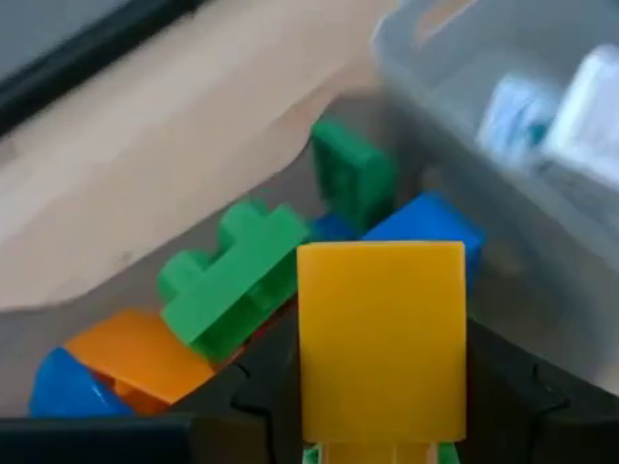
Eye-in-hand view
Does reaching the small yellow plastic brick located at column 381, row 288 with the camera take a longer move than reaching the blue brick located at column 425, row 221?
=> no
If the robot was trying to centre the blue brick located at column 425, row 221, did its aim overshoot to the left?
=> yes
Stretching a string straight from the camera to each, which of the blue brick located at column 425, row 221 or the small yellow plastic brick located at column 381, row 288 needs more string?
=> the blue brick
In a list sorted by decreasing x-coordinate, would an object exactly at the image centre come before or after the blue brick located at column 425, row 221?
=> after
